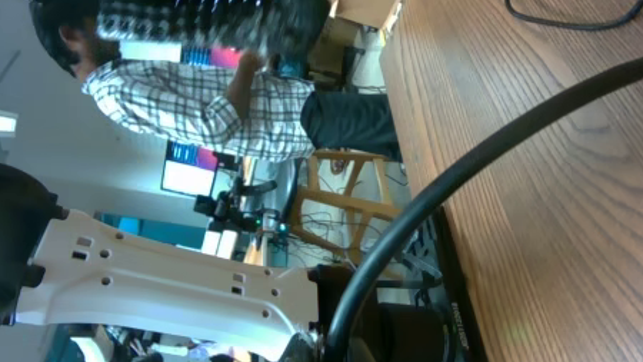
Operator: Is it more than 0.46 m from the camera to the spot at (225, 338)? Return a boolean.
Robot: False
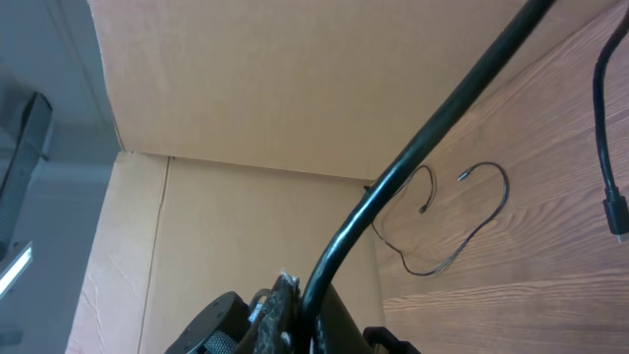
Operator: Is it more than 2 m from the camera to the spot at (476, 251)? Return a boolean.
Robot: False
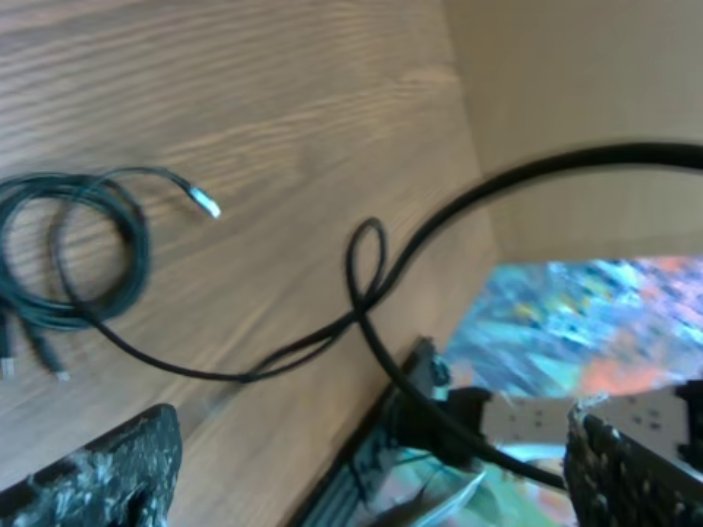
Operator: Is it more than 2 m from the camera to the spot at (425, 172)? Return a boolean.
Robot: False
